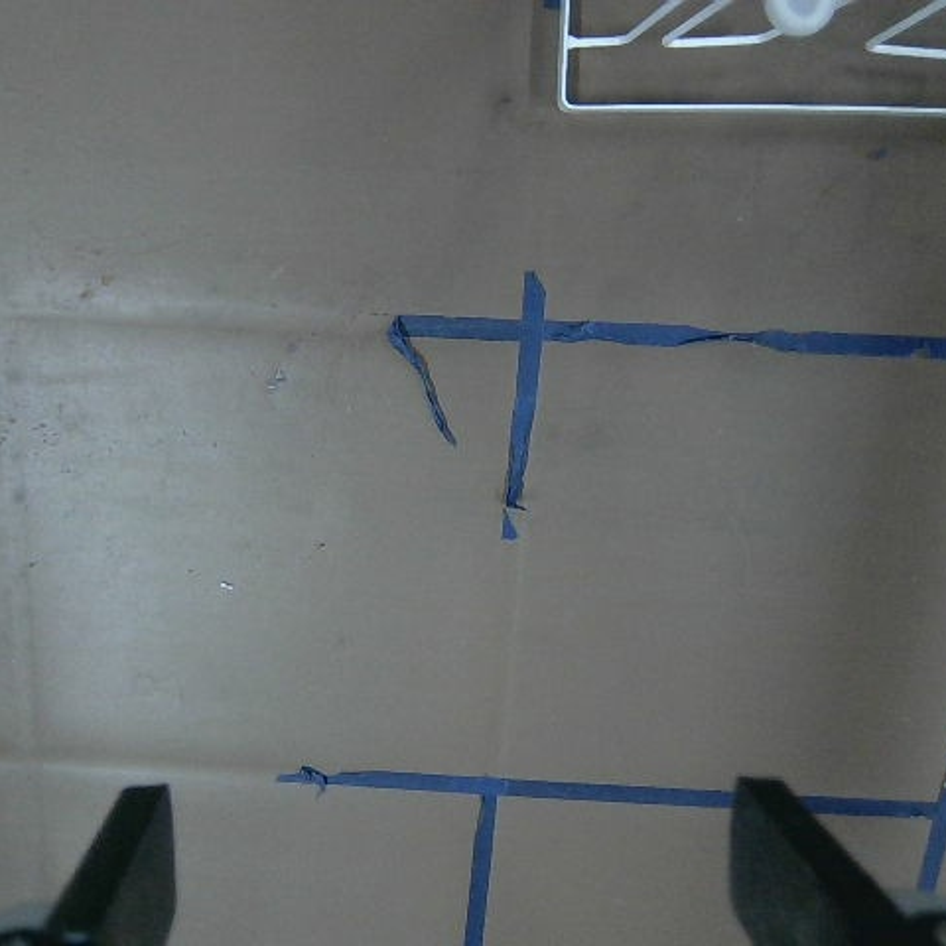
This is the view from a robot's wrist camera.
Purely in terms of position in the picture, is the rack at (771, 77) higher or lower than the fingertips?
The rack at (771, 77) is higher in the picture.
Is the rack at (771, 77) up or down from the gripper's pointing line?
You'd move up.
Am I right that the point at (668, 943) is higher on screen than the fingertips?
No.
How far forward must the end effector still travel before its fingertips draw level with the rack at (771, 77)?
Close to 0.253 m.
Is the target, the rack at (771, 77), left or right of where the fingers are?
Right!
